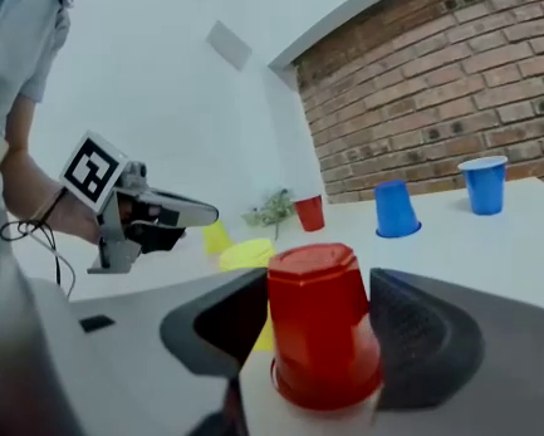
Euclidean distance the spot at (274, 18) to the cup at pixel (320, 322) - 1024 millimetres
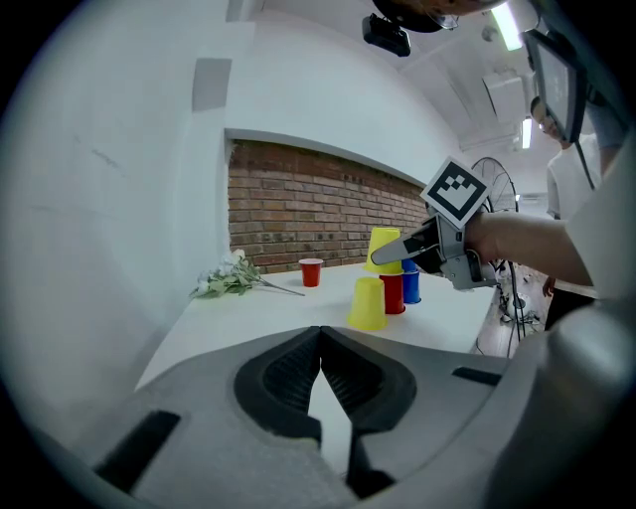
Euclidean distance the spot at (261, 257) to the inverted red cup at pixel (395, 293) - 675 millimetres
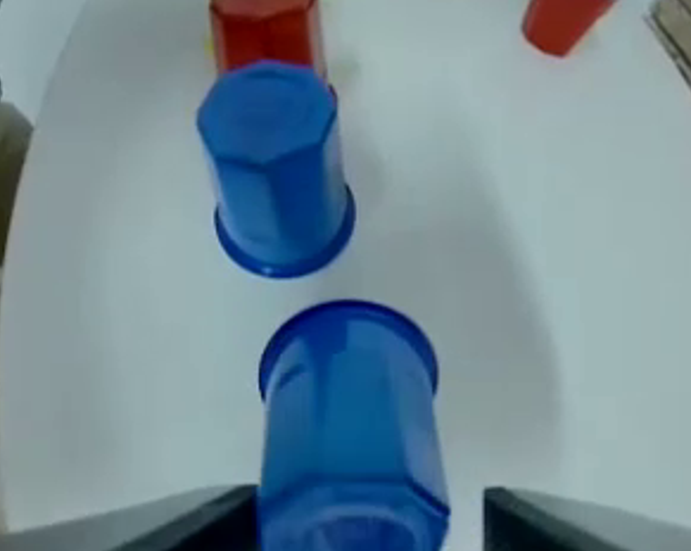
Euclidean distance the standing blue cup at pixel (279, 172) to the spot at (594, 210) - 208 millimetres
